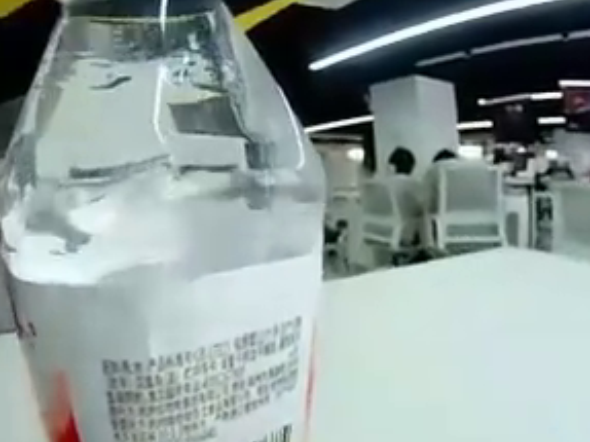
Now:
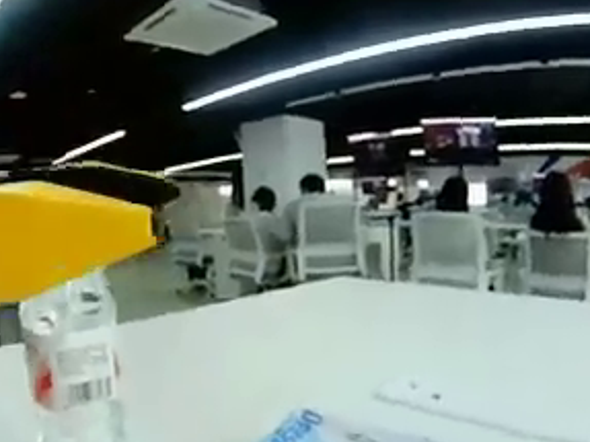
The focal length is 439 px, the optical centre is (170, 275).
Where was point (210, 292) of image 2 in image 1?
[342, 258]
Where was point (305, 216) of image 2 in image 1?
[446, 181]
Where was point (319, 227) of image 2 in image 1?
[460, 192]
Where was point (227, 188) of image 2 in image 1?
[357, 151]
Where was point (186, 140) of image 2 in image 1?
[313, 102]
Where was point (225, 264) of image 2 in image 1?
[358, 228]
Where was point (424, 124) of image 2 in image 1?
[562, 86]
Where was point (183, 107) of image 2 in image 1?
[311, 66]
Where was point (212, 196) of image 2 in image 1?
[342, 159]
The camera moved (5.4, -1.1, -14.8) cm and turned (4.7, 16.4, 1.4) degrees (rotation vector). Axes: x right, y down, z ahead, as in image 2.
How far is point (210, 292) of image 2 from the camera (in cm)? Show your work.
Match in image 1: (342, 258)
Lens distortion: too large to triangulate
Depth by eye: about 433.2 cm
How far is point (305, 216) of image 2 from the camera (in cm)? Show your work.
Match in image 1: (446, 181)
Lens distortion: too large to triangulate
Depth by eye: about 287.1 cm
